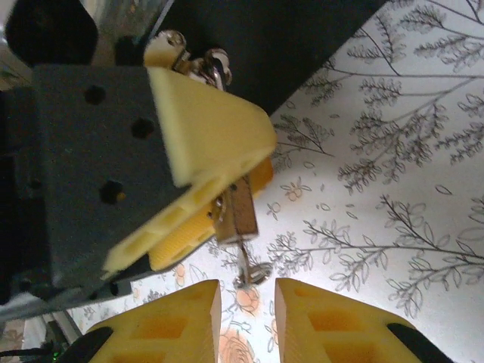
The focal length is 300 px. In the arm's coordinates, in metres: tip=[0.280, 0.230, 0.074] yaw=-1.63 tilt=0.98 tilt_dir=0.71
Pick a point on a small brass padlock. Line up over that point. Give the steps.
Small brass padlock: at (237, 215)
Spot straight below the gripper: (343, 275)
Offset right in the image: about 0.003 m
Offset up in the image: about 0.024 m
Image right, in the arm's axes = (cos(yaw), sin(yaw)) = (cos(-1.63), sin(-1.63)) = (-0.059, -0.998)
Image up, in the arm's axes = (-sin(yaw), cos(yaw)) = (0.998, -0.059)
Move = offset right * image right + offset up * image up = 0.003 * (-0.059, -0.998) + 0.024 * (0.998, -0.059) = (0.024, -0.004) m
Goal = tip + move = (0.280, 0.230) + (0.024, -0.004) = (0.304, 0.226) m
Distance to move = sqrt(0.024^2 + (-0.004)^2) = 0.024 m
Lined up to begin with (within 0.02 m)? 0.024 >= 0.02, so no
